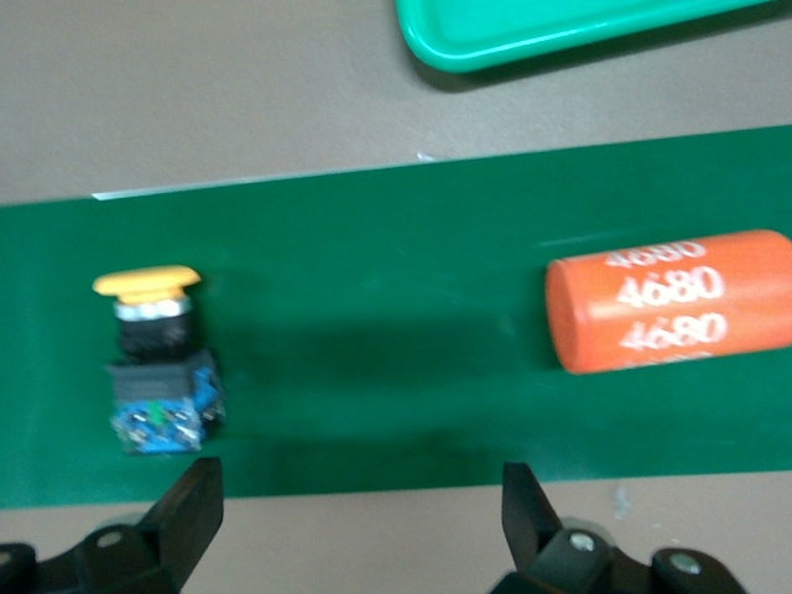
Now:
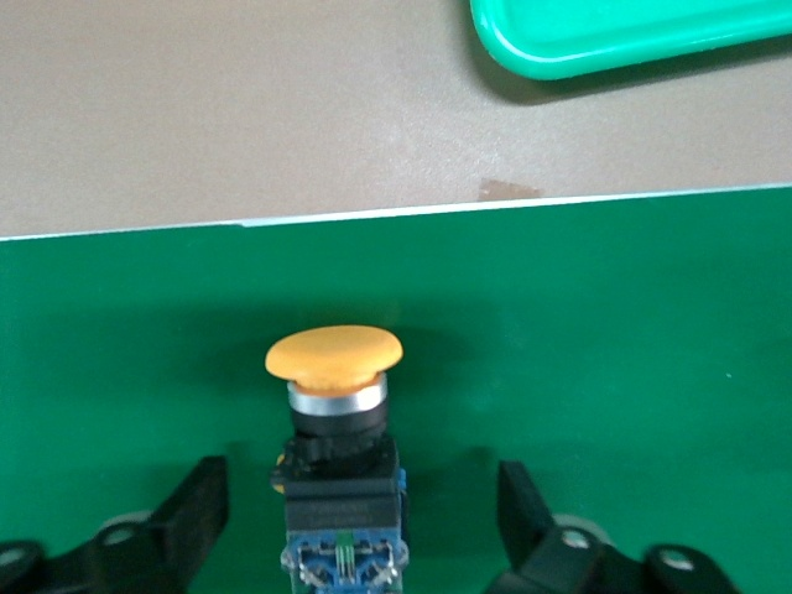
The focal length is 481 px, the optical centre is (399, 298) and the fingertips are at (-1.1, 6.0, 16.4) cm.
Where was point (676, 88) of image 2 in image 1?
[576, 74]
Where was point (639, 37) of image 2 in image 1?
[533, 36]
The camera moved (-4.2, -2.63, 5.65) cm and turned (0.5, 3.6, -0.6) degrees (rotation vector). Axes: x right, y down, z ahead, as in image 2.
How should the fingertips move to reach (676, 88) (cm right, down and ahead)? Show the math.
Same point in image 1: (576, 74)
Lens distortion: small
Corrected for the turn = (576, 74) rotated by (-0.5, -3.6, 0.6) degrees = (544, 85)
Shift in x = 544 - 676 = -132 px
Pixels from centre = 544 - 399 = 145 px
Depth = (focal length × move right - pixels from centre × move ahead) / shift = (481 × (-4.2) - 145 × 5.65) / (-132) = (-2020.2 - 819.25) / (-132) = -2839.45 / (-132) = 21.5 cm
Right of the camera ≈ 12.6 cm
Down from the camera ≈ -9.5 cm
From the fingertips = (right, down, depth) - fingertips = (12.6, -9.5, 21.5) - (-1.1, 6.0, 16.4) = (13.7, -15.5, 5.1) cm
Between the fingers? no
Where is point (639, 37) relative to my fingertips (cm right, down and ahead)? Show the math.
Same point in image 1: (533, 36)
Lens distortion: small
Corrected for the turn = (533, 36) rotated by (-0.5, -3.6, 0.6) degrees = (503, 47)
Shift in x = 503 - 639 = -136 px
Pixels from centre = 503 - 399 = 104 px
Depth = (focal length × move right - pixels from centre × move ahead) / shift = (481 × (-4.2) - 104 × 5.65) / (-136) = (-2020.2 - 587.6) / (-136) = -2607.8 / (-136) = 19.2 cm
Right of the camera ≈ 9.7 cm
Down from the camera ≈ -10.6 cm
From the fingertips = (right, down, depth) - fingertips = (9.7, -10.6, 19.2) - (-1.1, 6.0, 16.4) = (10.8, -16.6, 2.8) cm
Between the fingers? no
